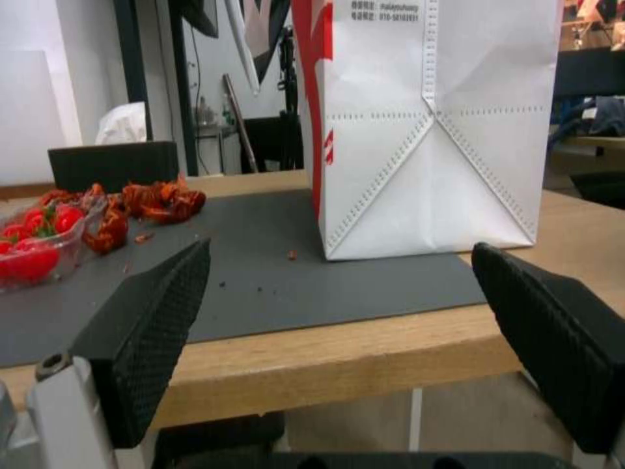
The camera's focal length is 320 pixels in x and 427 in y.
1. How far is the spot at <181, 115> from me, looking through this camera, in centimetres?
130.6 cm.
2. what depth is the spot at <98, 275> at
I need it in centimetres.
31.3 cm.
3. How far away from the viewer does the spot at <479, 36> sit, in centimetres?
25.6 cm.
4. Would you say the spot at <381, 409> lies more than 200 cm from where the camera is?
No.
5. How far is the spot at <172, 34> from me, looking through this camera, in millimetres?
1195 mm.
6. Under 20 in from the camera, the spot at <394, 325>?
Yes.
